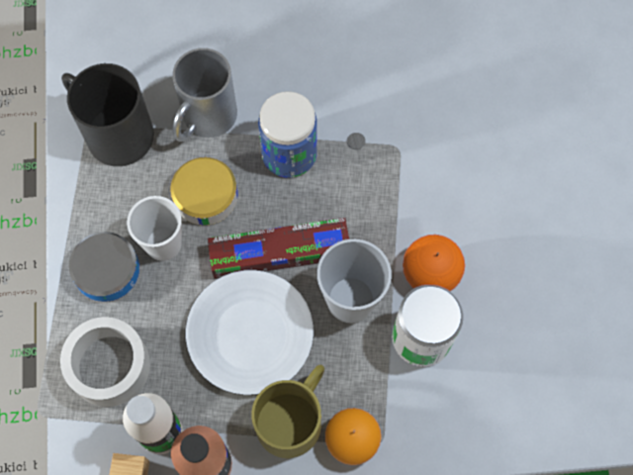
The bottle @ column 151, row 423 and the coin @ column 356, row 141 differ in depth, and the closer of them is the bottle.
A straight line from the coin @ column 356, row 141 to the mug @ column 201, row 82 would be 0.7 ft long.
The photo places the mug @ column 201, row 82 at a depth of 4.4 ft.
The estimated depth of the cup @ column 353, row 279 from the camera is 4.2 ft.
The distance from the camera to the surface at column 35, row 256 is 6.3 ft.
The scene depth at the surface at column 117, row 126 is 4.0 ft.
In camera coordinates, the surface at column 297, row 251 has a depth of 4.1 ft.
